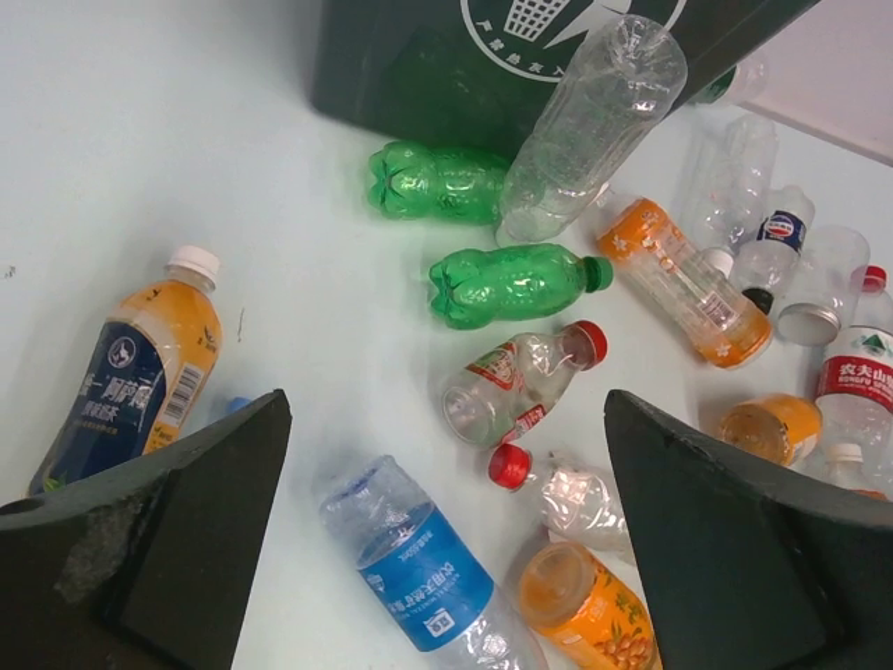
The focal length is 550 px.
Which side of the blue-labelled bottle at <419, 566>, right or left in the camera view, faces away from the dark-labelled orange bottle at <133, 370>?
right
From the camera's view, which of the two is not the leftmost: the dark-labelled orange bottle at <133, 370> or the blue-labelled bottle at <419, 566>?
the blue-labelled bottle
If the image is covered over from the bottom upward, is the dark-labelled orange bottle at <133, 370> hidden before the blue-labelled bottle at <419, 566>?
no
